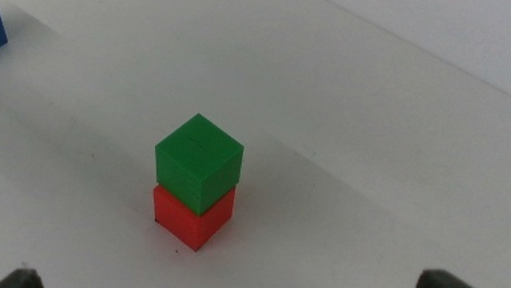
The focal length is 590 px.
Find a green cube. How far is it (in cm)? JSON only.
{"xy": [197, 153], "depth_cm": 45.4}
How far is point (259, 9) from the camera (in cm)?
72.6
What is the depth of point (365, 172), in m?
0.58
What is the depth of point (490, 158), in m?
0.60
